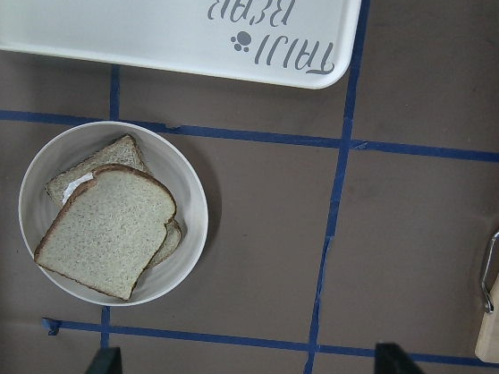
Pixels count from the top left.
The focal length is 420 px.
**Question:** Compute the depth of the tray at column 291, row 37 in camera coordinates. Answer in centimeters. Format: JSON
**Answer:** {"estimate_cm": 41.5}

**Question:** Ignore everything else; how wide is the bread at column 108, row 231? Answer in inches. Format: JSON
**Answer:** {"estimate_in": 4.1}

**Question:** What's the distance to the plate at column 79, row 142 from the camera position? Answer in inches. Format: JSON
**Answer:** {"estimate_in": 16.9}

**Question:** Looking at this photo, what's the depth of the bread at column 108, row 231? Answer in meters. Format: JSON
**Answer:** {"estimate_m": 0.419}

